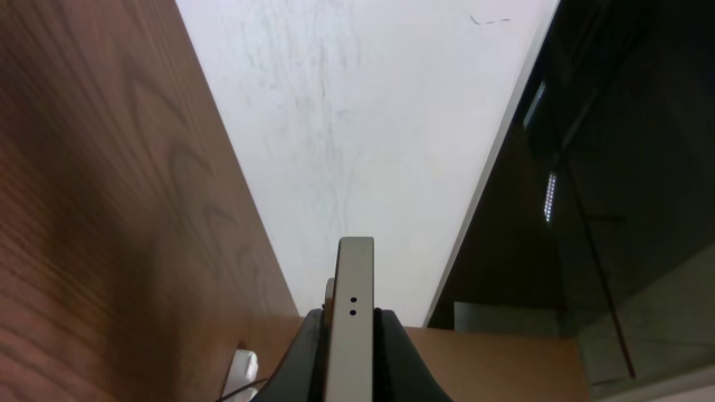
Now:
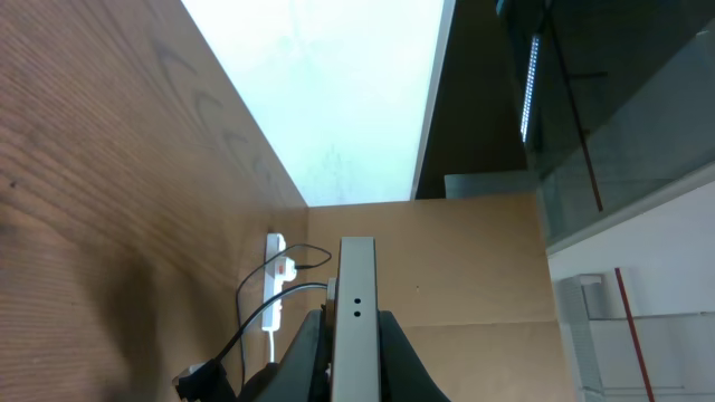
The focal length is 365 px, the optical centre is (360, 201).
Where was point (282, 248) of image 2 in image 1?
[250, 374]
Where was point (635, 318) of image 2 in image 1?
out of view
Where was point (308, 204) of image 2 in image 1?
[300, 314]
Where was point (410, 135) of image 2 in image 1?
[438, 248]
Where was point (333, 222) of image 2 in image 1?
hidden
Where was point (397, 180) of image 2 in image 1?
[415, 300]
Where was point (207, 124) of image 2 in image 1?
[181, 188]
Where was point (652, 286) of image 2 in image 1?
out of view
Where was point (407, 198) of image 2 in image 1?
[419, 324]
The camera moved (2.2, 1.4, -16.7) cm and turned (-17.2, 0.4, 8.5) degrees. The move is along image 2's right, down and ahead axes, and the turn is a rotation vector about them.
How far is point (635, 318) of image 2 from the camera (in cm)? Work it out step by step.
Same point in image 1: out of view, so can't triangulate
Estimated depth ≈ 273.8 cm
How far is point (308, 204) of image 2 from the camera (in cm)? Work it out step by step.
Same point in image 1: (300, 314)
Lens distortion: small
Corrected for the turn = (300, 314) rotated by (17.2, -0.4, -8.5) degrees = (309, 209)
Shift in y = 209 - 204 = 5 px, too small to triangulate
Estimated depth ≈ 129.8 cm
